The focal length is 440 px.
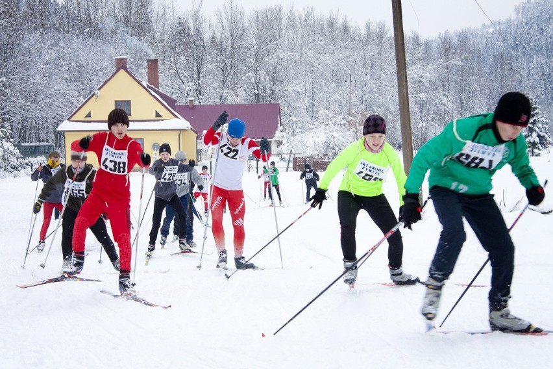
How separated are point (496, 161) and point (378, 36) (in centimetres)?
5640

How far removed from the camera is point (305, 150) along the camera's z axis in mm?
36906

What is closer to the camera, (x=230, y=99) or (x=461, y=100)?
(x=230, y=99)

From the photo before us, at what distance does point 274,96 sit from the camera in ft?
160

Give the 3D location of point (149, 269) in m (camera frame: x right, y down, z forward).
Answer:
(-1.80, 1.21, 6.25)

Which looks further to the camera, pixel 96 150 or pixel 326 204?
pixel 326 204

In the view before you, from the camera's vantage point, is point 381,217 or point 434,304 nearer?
point 434,304

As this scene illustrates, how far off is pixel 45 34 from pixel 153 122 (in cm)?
2078

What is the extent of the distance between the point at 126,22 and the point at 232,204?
53.5 meters

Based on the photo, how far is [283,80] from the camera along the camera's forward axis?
48.3m

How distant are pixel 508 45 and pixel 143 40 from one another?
5185 cm

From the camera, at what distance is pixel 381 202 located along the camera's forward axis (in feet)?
14.8

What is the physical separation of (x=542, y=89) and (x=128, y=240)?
60.8 meters

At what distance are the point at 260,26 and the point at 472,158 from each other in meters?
50.0

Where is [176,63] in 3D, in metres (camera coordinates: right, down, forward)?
(-10.73, -12.95, 47.25)

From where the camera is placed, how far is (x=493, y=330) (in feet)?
10.2

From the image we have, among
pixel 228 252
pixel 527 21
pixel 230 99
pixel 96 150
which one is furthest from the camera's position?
pixel 527 21

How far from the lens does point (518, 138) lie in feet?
10.4

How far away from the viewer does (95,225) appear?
5.20 m

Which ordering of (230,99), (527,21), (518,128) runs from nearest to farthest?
(518,128), (230,99), (527,21)

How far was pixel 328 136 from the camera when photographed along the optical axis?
3712 cm

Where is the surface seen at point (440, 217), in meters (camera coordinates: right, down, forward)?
(1.19, 0.24, 3.20)

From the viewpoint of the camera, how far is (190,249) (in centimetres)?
791
